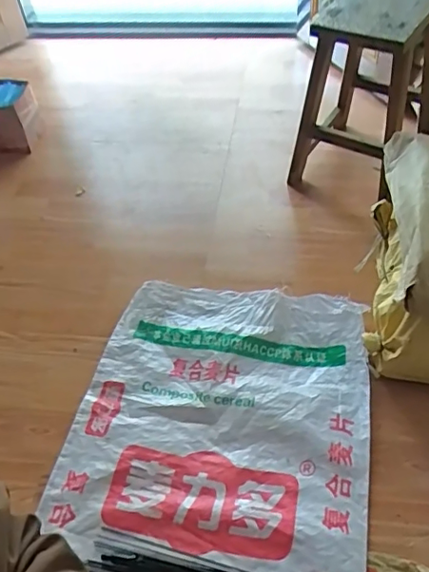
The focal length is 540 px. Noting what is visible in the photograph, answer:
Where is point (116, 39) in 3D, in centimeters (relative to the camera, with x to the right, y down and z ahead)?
(-43.0, -108.5, 236.7)

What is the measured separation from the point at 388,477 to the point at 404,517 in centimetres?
7.9

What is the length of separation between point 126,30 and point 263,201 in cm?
109.0

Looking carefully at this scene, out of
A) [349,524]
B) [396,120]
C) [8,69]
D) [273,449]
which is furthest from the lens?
[8,69]

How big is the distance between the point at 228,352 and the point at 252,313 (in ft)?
0.419

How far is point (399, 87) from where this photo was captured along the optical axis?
134.8 cm

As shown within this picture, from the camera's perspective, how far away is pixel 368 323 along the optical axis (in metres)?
1.266

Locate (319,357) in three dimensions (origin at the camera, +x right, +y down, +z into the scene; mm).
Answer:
(248, 170, 1266)

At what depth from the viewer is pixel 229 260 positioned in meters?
1.528

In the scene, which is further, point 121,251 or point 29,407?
point 121,251

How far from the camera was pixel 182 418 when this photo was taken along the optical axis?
3.901 feet

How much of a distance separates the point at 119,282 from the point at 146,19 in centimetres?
130.8

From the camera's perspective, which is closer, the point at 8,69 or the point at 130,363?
the point at 130,363

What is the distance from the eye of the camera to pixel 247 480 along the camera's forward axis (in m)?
1.081

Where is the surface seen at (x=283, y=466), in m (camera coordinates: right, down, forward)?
(0.143, 0.370, 1.097)

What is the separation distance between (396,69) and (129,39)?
1350mm

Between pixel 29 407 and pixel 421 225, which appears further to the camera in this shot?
pixel 29 407

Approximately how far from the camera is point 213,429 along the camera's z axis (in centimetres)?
116.7

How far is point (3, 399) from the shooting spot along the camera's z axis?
130.4cm

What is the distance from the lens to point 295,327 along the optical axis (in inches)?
52.08

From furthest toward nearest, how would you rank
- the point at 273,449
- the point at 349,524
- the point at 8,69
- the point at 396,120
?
the point at 8,69 > the point at 396,120 > the point at 273,449 > the point at 349,524

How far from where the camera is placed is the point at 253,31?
7.342 feet

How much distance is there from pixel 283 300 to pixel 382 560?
61.7 centimetres
